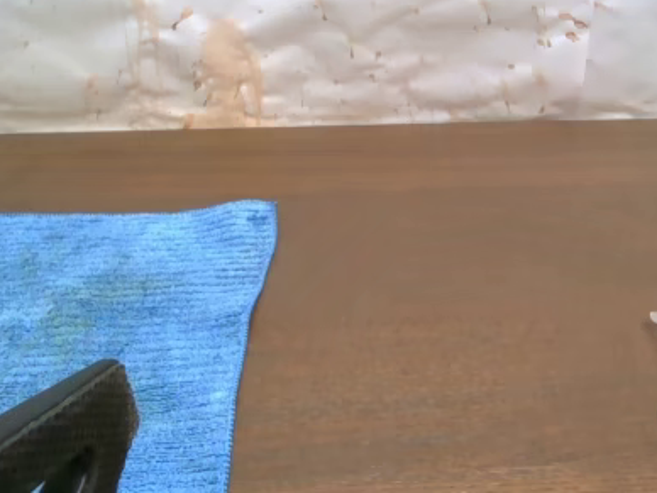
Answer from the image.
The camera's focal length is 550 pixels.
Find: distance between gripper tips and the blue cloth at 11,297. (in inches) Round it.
14 inches.
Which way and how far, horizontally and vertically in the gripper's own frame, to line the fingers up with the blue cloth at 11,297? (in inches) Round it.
Left 10 inches and down 6 inches.
